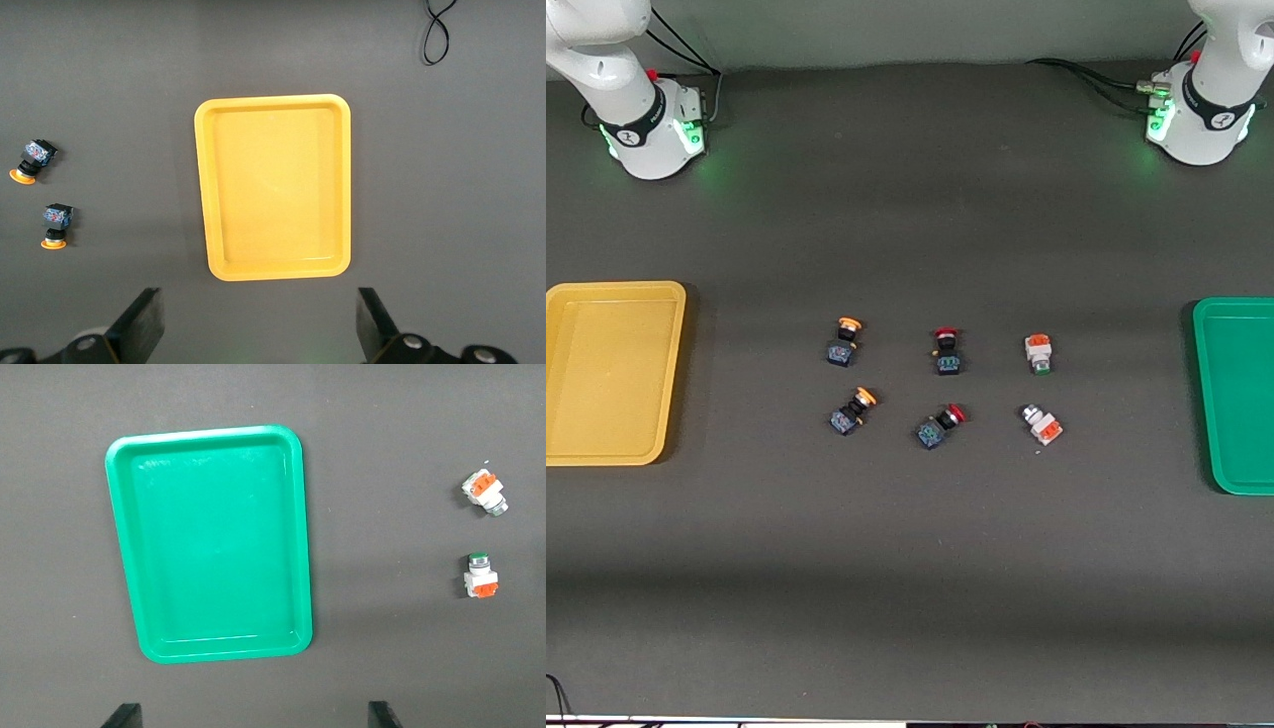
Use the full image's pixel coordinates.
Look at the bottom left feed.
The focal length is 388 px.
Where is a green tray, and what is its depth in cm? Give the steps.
Pixel: (208, 542)
Edges: (201, 431), (219, 661)
Span in the image = √((219 - 201)² + (661 - 431)²) = 231 px
True span ≈ 33.2 cm
Depth = focal length × true span / span in the image = 388 × 33.2 / 231 = 55.8 cm
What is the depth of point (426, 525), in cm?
56.9
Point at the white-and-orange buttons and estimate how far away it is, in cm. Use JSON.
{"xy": [483, 491], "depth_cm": 52.8}
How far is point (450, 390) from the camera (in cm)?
51.7
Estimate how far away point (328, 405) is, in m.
0.522
